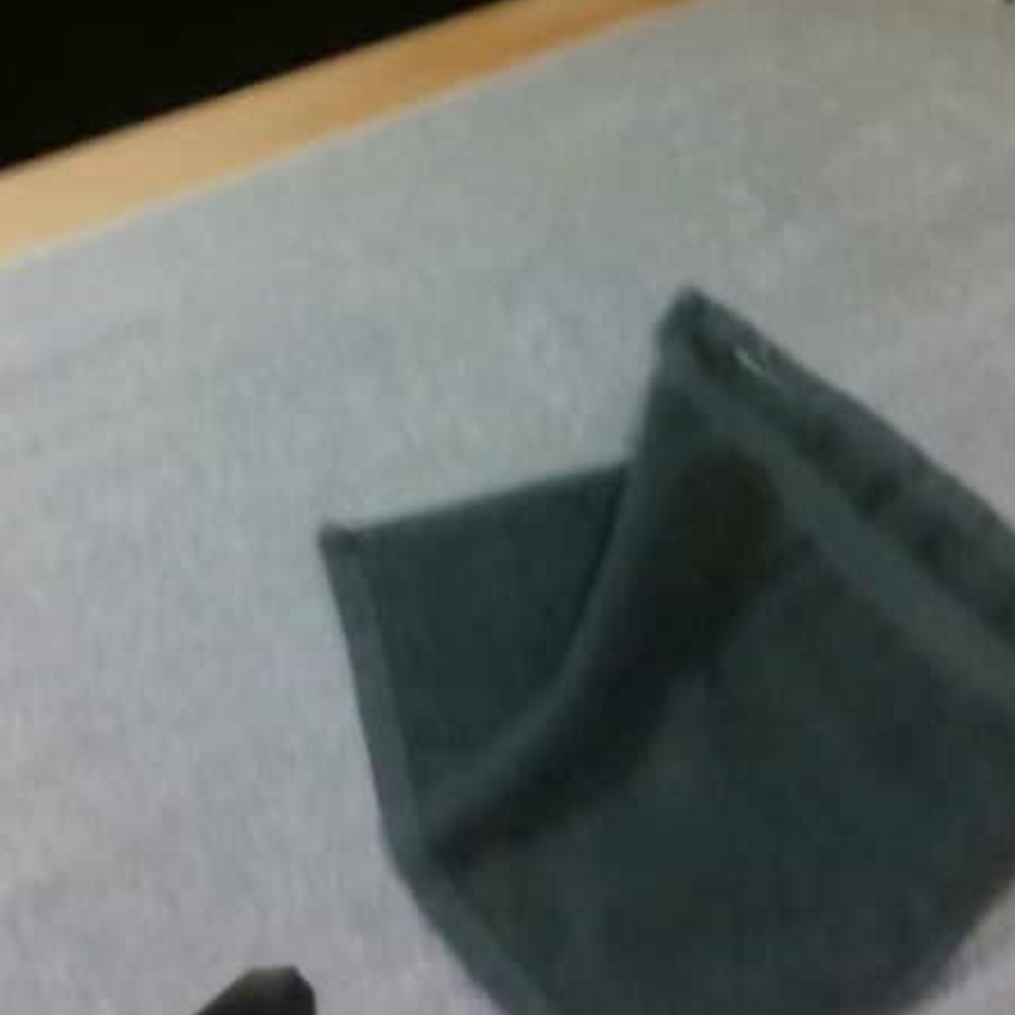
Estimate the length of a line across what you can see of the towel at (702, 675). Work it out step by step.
Real size ≈ 24.8 cm
Edge pixels: (448, 943), (916, 451)
Size in pixels = √((916 - 448)² + (943 - 451)²) = 679 px
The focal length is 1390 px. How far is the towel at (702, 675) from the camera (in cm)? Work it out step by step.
Depth = focal length · real size / size in pixels = 1390 · 24.8 / 679 = 50.8 cm
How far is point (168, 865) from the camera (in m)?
0.43
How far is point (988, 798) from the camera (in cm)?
47.2
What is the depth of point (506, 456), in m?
0.51
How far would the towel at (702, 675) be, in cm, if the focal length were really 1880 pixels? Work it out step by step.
Depth = focal length · real size / size in pixels = 1880 · 24.8 / 679 = 68.7 cm
